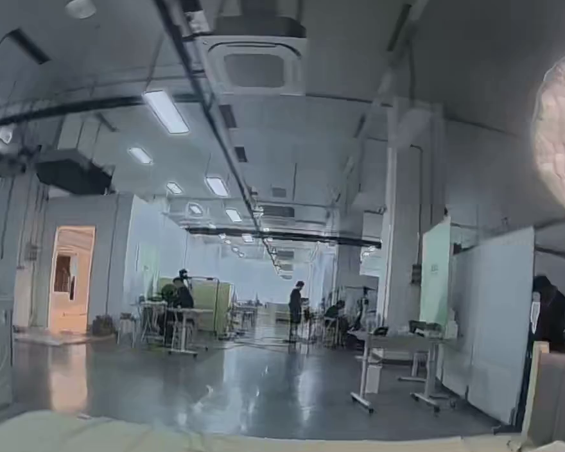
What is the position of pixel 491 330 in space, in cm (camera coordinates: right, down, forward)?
(196.5, 86.9, 295.5)

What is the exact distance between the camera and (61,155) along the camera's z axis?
6013mm

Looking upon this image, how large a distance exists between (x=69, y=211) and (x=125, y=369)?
13.785 ft

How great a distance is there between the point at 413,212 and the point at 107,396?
4645 millimetres

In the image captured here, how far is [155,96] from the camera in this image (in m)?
4.526

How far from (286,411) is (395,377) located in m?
2.330

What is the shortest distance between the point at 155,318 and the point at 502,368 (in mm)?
5318

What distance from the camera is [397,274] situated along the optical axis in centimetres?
499.4

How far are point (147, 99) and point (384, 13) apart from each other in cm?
309.1

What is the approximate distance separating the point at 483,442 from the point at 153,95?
4907 mm

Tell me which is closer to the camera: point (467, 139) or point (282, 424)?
point (282, 424)

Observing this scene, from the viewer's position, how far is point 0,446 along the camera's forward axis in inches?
26.00

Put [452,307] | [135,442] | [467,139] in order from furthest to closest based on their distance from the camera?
[467,139]
[452,307]
[135,442]

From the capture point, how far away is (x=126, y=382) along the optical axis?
3.238 meters

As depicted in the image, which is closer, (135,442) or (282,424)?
(135,442)

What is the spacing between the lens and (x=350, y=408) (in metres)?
2.922

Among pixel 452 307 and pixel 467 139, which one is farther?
pixel 467 139

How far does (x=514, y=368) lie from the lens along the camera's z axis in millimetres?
2436

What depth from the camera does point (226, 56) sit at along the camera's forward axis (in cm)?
350.6

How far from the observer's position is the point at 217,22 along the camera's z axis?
10.454 feet

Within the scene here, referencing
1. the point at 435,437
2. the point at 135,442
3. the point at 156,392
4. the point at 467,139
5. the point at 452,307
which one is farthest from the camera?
the point at 467,139

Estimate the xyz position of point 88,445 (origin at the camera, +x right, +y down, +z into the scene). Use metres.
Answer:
(-0.550, 0.567, 0.781)

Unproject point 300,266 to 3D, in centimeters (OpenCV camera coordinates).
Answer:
(34.7, 76.8, 692.1)
